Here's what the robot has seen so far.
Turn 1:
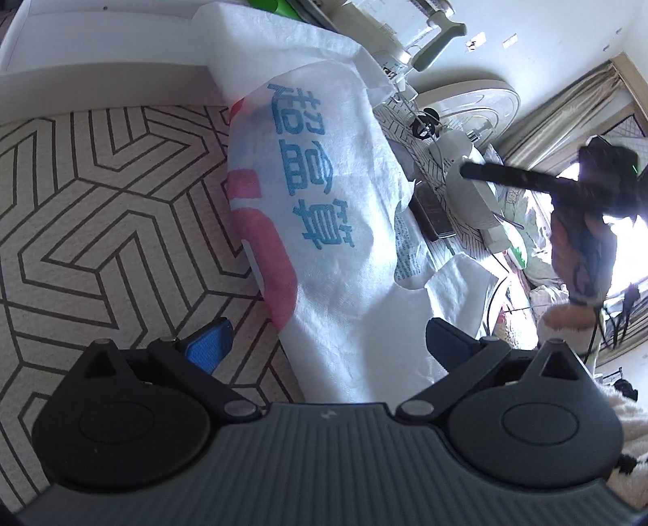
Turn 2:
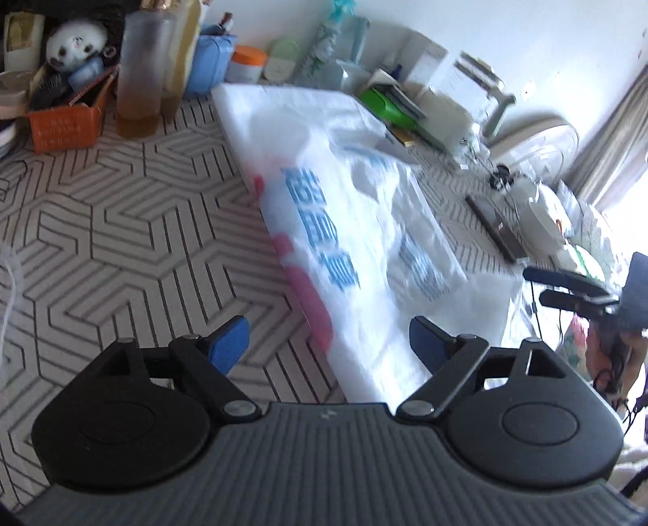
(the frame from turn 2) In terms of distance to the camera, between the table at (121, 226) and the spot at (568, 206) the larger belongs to the spot at (568, 206).
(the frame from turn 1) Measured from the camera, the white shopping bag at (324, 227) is 18.6 centimeters away.
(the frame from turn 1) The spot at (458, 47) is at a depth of 81.0 centimeters.
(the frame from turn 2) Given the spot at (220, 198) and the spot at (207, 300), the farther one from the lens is the spot at (220, 198).
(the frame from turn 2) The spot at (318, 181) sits 26.2 centimeters from the camera.
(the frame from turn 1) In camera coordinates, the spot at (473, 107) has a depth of 120.6 centimeters.
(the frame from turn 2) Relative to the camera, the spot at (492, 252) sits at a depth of 47.0 centimeters.
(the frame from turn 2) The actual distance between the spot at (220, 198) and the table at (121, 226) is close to 10.5 centimeters.
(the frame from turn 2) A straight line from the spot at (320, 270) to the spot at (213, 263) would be 9.3 centimeters long.
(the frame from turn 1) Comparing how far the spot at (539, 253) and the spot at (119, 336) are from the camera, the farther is the spot at (539, 253).
